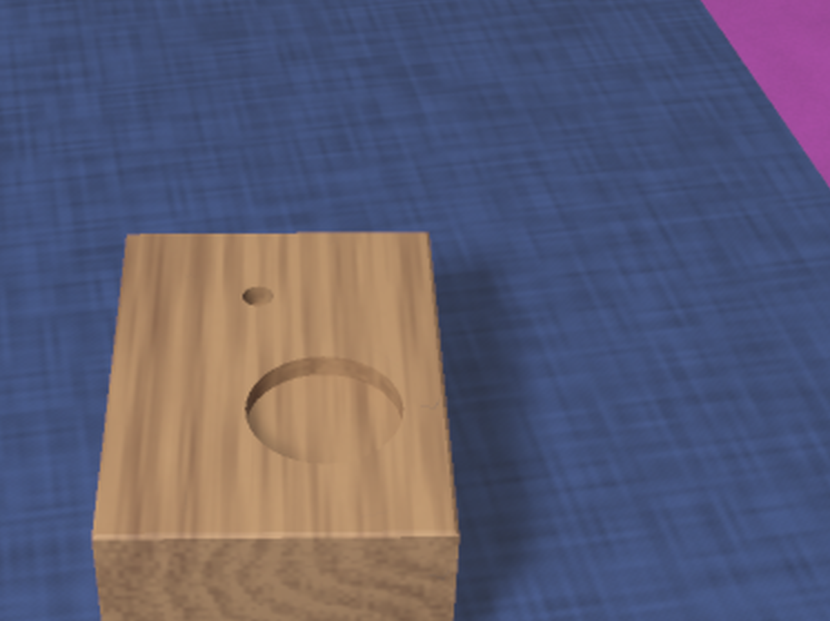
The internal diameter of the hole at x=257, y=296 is 0.2 inches.
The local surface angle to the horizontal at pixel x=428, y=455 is 0°.
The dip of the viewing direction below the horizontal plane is 39°.
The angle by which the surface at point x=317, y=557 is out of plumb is 0°.
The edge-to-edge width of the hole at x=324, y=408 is 0.8 inches.
